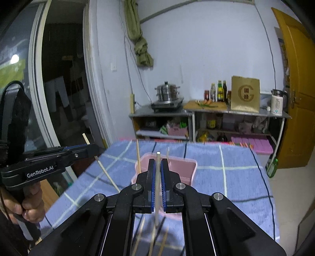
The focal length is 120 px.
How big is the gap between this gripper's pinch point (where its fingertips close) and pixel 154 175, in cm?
3.7

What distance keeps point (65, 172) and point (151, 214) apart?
100.5 centimetres

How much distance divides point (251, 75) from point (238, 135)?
77.5 cm

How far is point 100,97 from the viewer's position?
1.115 metres

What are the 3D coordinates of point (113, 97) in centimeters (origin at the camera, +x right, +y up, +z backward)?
(-45.7, 37.1, -119.3)

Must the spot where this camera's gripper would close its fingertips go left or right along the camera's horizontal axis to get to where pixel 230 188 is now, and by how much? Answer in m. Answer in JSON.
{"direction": "right", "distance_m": 0.237}

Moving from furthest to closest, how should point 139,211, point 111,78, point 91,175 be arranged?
point 111,78
point 91,175
point 139,211

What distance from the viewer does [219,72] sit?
3.925 ft

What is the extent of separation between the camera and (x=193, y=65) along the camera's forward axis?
1.306 metres

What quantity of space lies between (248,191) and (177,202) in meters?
0.370

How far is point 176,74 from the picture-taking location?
1456 mm

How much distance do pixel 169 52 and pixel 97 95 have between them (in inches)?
42.13

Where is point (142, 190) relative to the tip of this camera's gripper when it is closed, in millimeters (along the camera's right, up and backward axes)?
(-11, -2, 55)

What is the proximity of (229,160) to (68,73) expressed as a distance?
3343 millimetres

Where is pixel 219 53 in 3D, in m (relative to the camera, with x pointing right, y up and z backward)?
(0.751, 0.950, -1.090)

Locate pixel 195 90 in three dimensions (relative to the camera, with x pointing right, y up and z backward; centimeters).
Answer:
(48.8, 53.6, -144.1)

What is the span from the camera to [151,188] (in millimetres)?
78

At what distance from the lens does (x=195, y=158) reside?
0.489 m

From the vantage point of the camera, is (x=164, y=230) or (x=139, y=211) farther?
(x=164, y=230)

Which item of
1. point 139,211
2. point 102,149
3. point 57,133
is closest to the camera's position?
point 139,211

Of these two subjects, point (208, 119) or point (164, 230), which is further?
point (208, 119)

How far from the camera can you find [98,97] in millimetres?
1109

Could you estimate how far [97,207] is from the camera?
56 mm

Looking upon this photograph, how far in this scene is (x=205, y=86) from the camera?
1.359 meters

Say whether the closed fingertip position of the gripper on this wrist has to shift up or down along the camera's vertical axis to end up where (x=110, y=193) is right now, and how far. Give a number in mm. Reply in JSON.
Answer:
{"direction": "down", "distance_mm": 182}

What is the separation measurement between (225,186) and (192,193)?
35.1cm

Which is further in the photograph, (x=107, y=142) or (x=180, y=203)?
(x=107, y=142)
